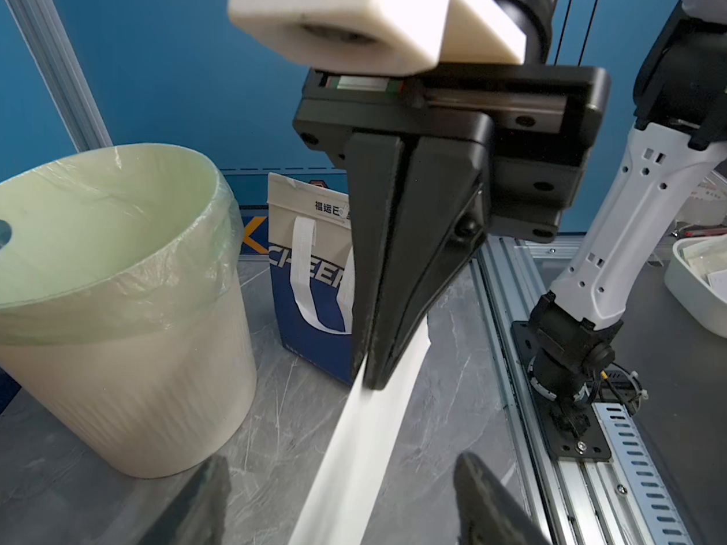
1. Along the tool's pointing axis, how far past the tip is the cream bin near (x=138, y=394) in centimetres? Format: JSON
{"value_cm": 21.3}
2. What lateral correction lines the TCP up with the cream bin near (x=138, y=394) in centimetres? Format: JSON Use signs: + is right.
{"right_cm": -19.7}
